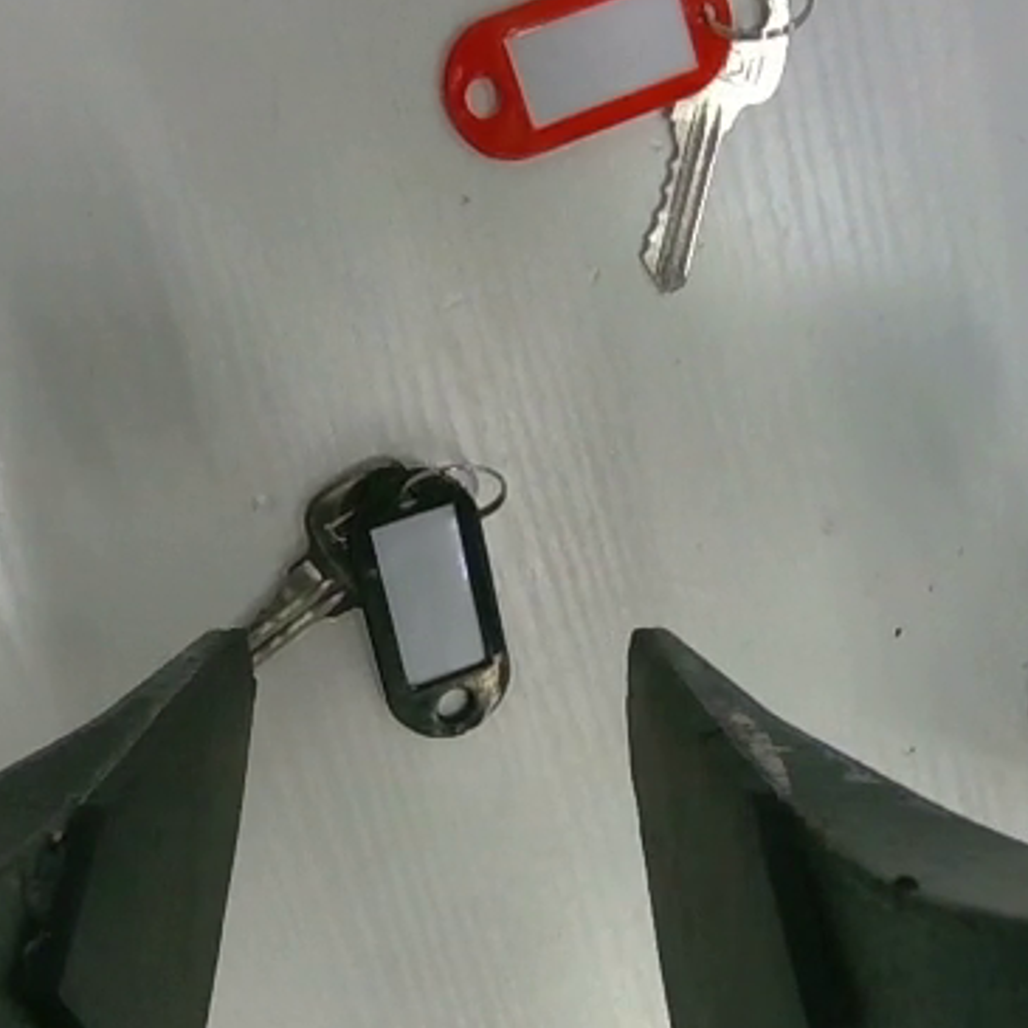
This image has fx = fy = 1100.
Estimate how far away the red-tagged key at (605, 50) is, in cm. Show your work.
True span ≈ 4.9 cm
Edges: (446, 109), (727, 6)
Span in the image = √((727 - 446)² + (109 - 6)²) = 299 px
Depth = focal length · true span / span in the image = 1100 · 4.9 / 299 = 18.0 cm
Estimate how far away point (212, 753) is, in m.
0.12
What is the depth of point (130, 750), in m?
0.10
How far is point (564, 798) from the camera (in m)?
0.20
